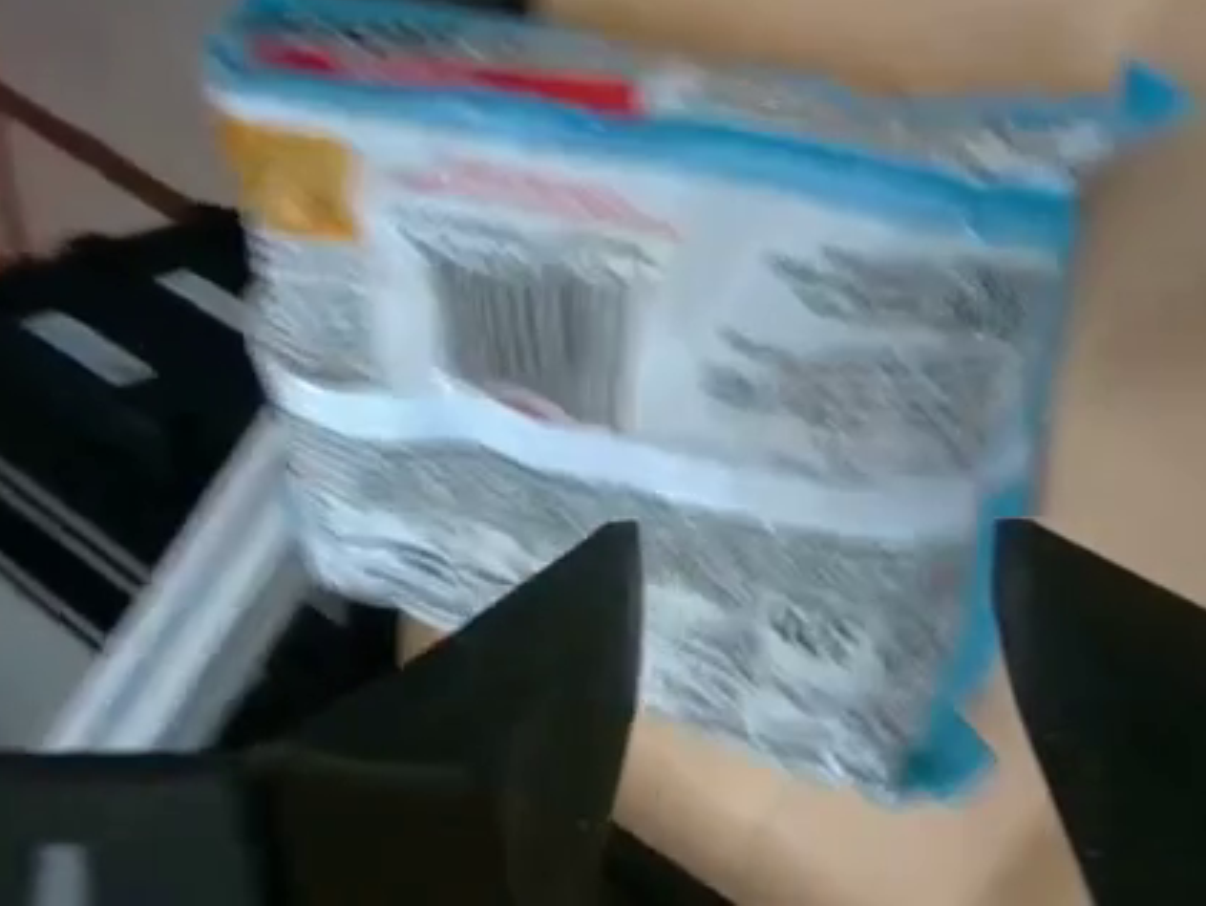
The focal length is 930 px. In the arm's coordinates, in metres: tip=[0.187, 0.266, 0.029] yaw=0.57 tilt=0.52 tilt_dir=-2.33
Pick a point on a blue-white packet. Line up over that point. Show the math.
Blue-white packet: at (663, 420)
Where the gripper would land: (865, 511)
Offset right in the image ≈ -0.027 m
Offset up in the image ≈ 0.009 m
Image right, in the arm's axes = (cos(yaw), sin(yaw)) = (cos(0.57), sin(0.57)) = (0.842, 0.540)
Image up, in the arm's axes = (-sin(yaw), cos(yaw)) = (-0.540, 0.842)
Move = offset right × image right + offset up × image up = -0.027 × (0.842, 0.540) + 0.009 × (-0.540, 0.842) = (-0.028, -0.007) m
Target = tip + move = (0.187, 0.266) + (-0.028, -0.007) = (0.159, 0.259) m
Length of the move = √((-0.028)² + (-0.007)²) = 0.029 m
Lined up to begin with (within 0.02 m)? 0.029 ≥ 0.02, so no
